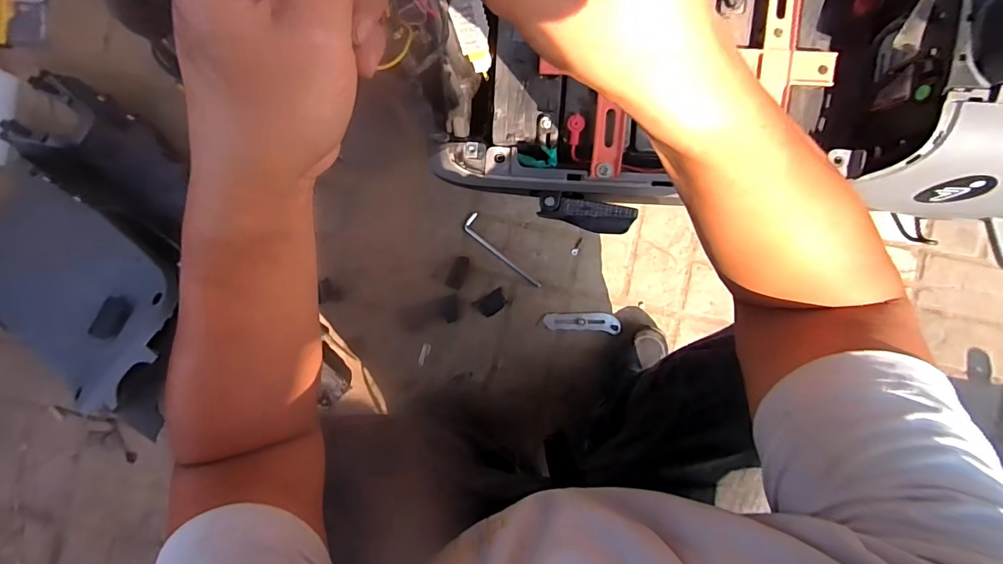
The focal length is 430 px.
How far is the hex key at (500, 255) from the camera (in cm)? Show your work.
Edge pixels: (471, 212), (537, 287)
True size across the view ≈ 17.8 cm
Apparent size = √((537 - 471)² + (287 - 212)²) = 100 px
Distance = focal length · true size / apparent size = 430 · 17.8 / 100 = 76.5 cm
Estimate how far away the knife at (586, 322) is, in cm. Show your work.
Edge pixels: (542, 319), (621, 325)
True size across the view ≈ 14.1 cm
Apparent size = √((621 - 542)² + (325 - 319)²) = 79 px
Distance = focal length · true size / apparent size = 430 · 14.1 / 79 = 76.7 cm
